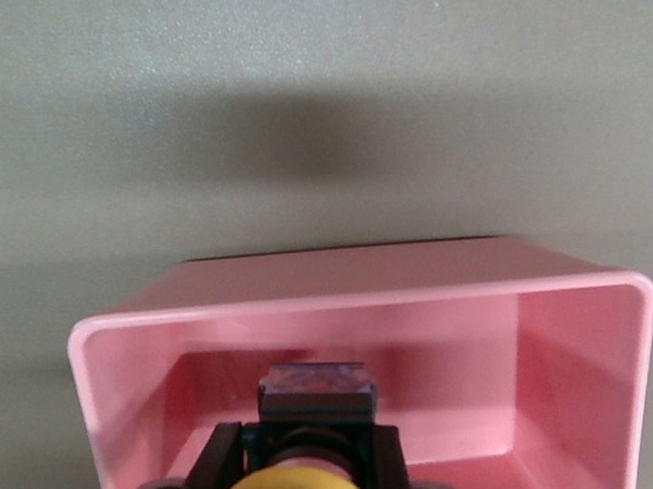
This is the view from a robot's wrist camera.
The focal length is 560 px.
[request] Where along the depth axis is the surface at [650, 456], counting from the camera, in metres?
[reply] 0.238 m
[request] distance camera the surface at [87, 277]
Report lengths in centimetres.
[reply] 20.4 cm
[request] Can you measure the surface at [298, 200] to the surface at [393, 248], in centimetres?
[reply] 3.8 cm
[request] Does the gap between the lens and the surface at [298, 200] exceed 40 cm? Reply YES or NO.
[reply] NO
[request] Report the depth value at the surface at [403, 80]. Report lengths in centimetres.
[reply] 19.4 cm
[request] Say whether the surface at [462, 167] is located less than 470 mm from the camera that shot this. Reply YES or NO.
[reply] YES
